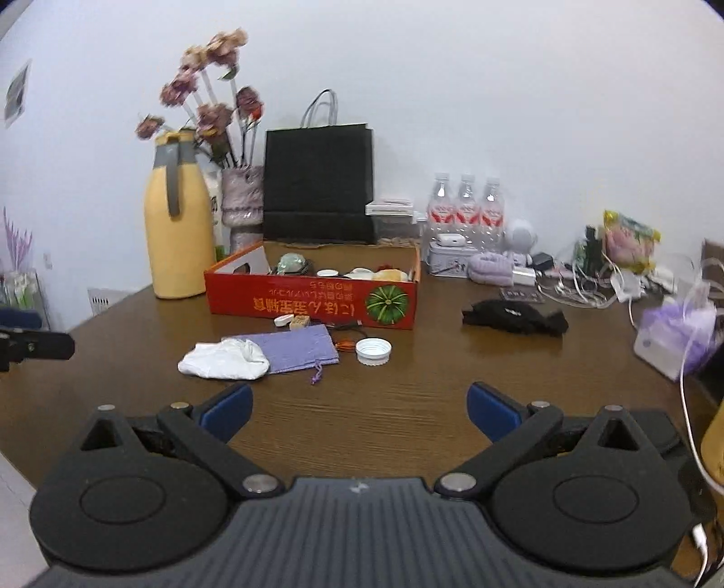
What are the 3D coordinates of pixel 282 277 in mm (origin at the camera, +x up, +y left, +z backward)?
(35, 111, -459)

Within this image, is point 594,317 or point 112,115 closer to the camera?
point 594,317

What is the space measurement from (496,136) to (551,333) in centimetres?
51.1

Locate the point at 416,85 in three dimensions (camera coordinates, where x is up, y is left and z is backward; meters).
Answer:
(0.523, -0.131, -0.681)

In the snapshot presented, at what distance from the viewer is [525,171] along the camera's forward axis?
0.709 meters

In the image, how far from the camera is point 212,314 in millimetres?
507

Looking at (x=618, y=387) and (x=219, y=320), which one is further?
(x=219, y=320)

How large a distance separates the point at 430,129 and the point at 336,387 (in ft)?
2.154

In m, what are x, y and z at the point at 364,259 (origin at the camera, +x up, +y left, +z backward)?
(0.086, -0.005, -0.660)

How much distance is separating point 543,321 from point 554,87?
62.7 cm

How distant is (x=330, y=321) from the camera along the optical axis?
0.476 metres

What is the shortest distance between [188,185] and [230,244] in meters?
0.308

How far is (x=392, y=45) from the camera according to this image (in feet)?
2.130

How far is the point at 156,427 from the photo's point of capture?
75 millimetres

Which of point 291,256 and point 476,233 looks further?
point 476,233

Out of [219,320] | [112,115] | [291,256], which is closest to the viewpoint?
[219,320]

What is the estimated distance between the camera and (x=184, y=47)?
706 mm

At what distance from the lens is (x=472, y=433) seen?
272 millimetres

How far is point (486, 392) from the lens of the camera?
0.116 m

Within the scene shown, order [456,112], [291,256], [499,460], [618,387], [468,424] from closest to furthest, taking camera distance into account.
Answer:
[499,460] → [468,424] → [618,387] → [291,256] → [456,112]

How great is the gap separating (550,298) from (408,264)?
0.290 metres

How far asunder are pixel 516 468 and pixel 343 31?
93.7 centimetres

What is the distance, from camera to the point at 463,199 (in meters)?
0.749
